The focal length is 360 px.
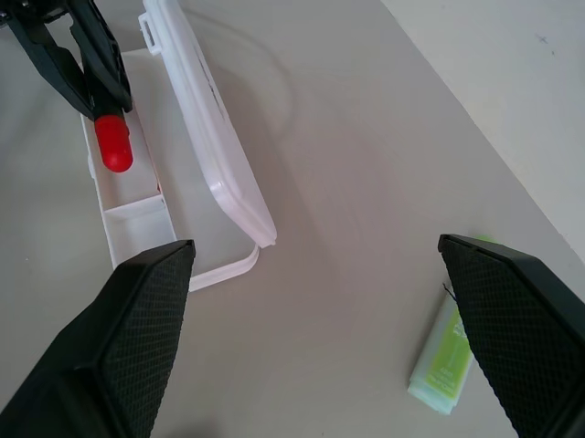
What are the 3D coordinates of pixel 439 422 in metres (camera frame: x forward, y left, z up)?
(0.187, -0.079, -0.107)

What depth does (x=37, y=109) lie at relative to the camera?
0.261 metres

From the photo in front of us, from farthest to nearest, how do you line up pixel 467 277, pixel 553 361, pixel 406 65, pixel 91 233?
1. pixel 406 65
2. pixel 91 233
3. pixel 467 277
4. pixel 553 361

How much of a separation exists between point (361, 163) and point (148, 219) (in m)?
0.150

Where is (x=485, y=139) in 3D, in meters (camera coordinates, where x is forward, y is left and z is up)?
(0.276, -0.153, 0.061)

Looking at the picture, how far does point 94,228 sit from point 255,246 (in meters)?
0.104

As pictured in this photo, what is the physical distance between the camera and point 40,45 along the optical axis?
0.208 meters

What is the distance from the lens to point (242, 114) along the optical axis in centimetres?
27.3

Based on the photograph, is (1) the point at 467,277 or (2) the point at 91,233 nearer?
(1) the point at 467,277

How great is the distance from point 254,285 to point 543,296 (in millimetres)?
163

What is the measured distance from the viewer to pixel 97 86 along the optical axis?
9.00 inches

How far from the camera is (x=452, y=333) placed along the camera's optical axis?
0.195 m

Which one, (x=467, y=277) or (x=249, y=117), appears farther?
(x=249, y=117)

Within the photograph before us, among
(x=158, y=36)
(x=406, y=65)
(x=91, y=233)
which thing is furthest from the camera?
(x=406, y=65)

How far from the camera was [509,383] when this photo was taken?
2.79 inches

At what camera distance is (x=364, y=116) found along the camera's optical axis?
27.9 centimetres

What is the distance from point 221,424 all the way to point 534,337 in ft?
0.498

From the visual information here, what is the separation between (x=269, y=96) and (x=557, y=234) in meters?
0.228

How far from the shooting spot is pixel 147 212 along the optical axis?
0.231 m

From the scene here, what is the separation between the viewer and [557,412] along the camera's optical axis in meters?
0.060

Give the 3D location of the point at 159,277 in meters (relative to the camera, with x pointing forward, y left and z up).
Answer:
(0.077, 0.028, -0.013)

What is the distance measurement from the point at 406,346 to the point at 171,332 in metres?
0.161

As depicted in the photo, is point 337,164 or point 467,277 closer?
point 467,277
